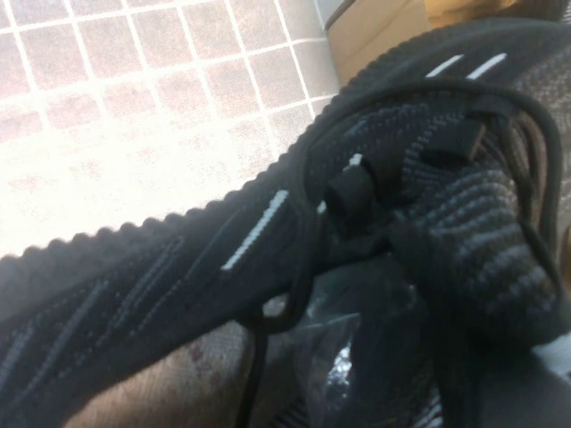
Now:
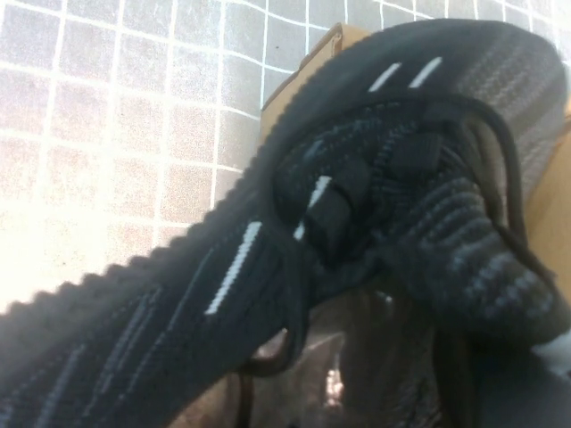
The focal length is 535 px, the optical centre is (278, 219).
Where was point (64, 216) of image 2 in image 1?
[212, 195]
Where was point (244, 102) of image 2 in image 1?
[308, 29]
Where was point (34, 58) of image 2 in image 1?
[125, 64]
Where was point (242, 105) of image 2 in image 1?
[308, 32]
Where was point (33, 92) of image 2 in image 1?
[140, 97]
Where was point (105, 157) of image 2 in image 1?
[220, 131]
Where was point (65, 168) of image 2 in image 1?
[195, 155]
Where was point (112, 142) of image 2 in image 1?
[220, 115]
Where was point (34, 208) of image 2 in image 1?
[188, 198]
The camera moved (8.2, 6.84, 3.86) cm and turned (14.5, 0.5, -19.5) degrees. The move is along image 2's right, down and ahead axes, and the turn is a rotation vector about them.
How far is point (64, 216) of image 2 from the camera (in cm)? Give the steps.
Match in image 1: (212, 195)
Lens distortion: small
With the camera's turn undone = (212, 195) rotated by (-14.5, -0.5, 19.5) degrees = (195, 307)
Disparity in x = 195 − 64 = 131 px
Pixels from centre = 195 − 278 = -83 px
Depth = (focal length × move right − pixels from centre × move ahead) / disparity = (535 × 8.2 − (-83) × 3.86) / 131 = (4387 − (-320.38)) / 131 = 4707.38 / 131 = 35.9 cm
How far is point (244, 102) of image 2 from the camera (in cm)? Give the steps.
Match in image 1: (308, 29)
Lens distortion: small
With the camera's turn undone = (308, 29) rotated by (-14.5, -0.5, 19.5) degrees = (338, 188)
Disparity in x = 338 − 244 = 94 px
Pixels from centre = 338 − 278 = 60 px
Depth = (focal length × move right − pixels from centre × move ahead) / disparity = (535 × 8.2 − 60 × 3.86) / 94 = (4387 − 231.6) / 94 = 4155.4 / 94 = 44.2 cm
